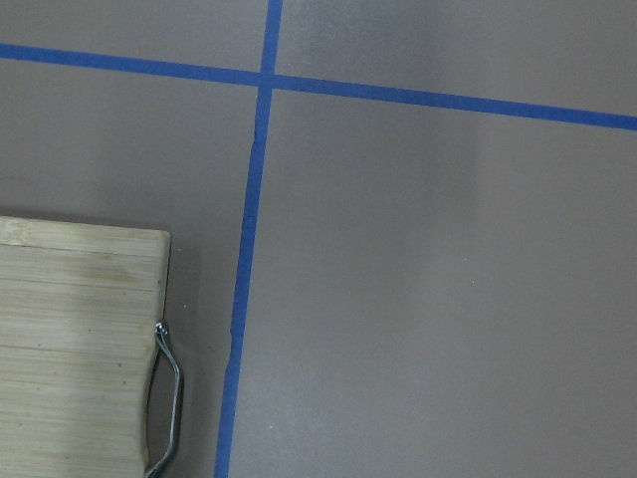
camera to the surface at 66,167 distance pls
Answer: 33 centimeters.
Depth estimate for the surface at 226,70, please.
Answer: 34 centimeters, roughly.
Depth reading at the surface at 222,261?
Answer: 33 centimeters from the camera.
